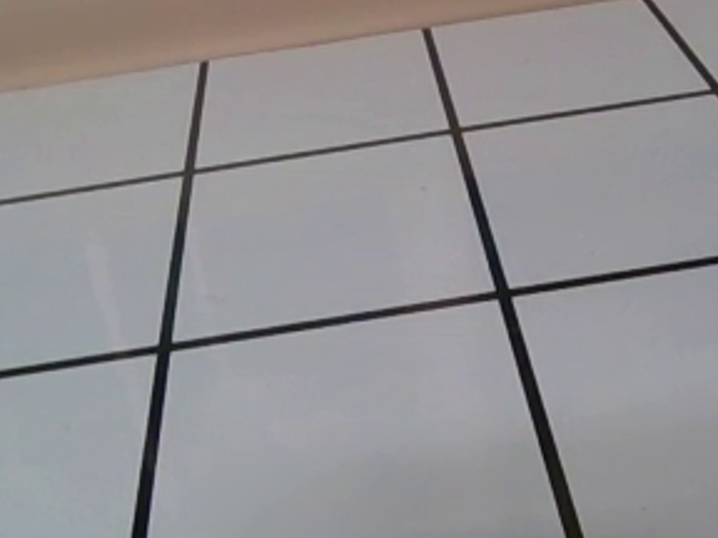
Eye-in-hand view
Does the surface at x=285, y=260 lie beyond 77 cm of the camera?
no
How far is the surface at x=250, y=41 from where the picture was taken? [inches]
The surface at x=250, y=41 sits about 18.7 in away.
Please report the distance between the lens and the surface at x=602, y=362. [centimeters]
I'd estimate 25.7 cm.
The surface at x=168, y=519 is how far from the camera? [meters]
I'd estimate 0.237 m.
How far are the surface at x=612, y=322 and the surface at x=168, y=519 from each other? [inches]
It's about 5.1 in.
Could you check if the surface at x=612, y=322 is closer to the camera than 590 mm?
yes
